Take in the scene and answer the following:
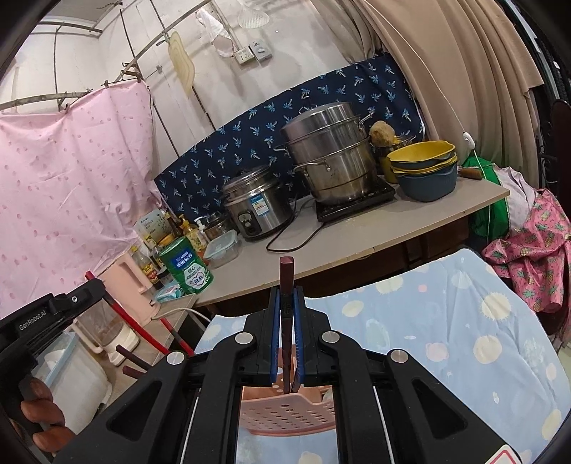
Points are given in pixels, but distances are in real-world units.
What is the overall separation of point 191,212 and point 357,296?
3.556ft

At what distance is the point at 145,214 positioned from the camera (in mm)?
1046

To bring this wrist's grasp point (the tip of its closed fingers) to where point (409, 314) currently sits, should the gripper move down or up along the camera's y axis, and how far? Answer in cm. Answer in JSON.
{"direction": "down", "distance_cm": 9.4}

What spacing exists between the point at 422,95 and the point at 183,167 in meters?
1.230

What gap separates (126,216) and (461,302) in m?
1.304

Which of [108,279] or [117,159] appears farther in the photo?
[117,159]

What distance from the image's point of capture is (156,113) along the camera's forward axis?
101.1cm

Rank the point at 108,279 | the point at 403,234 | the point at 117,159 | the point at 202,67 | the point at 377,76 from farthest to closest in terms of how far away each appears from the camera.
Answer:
the point at 202,67, the point at 117,159, the point at 377,76, the point at 108,279, the point at 403,234

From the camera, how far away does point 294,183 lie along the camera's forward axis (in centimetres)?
108.0

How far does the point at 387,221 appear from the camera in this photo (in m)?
0.590

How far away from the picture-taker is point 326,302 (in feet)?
1.500

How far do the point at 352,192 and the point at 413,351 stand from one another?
0.534 metres

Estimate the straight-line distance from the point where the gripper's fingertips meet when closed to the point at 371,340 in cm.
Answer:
27.3

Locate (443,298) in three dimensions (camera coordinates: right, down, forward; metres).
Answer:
(0.281, 0.105, 0.315)

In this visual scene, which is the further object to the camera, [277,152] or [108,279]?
[277,152]

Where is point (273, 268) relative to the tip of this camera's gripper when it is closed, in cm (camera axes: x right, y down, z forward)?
(-4.2, 4.8, 51.8)

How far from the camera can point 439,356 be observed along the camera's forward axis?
232 millimetres

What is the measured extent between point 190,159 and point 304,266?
876 millimetres

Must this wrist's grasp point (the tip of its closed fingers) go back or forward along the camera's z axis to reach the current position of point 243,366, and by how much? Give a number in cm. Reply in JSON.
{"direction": "back", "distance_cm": 6.1}

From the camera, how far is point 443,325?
27.1 cm

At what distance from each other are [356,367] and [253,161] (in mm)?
1070

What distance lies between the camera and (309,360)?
0.070 meters

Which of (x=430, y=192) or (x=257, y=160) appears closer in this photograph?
(x=430, y=192)

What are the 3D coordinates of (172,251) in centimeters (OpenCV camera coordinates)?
(-37.3, 3.7, 65.6)

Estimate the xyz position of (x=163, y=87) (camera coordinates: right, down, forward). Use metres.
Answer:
(-0.740, -0.911, 0.933)

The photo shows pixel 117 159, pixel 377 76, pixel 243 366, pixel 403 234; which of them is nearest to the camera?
pixel 243 366

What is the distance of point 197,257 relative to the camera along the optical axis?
2.386 ft
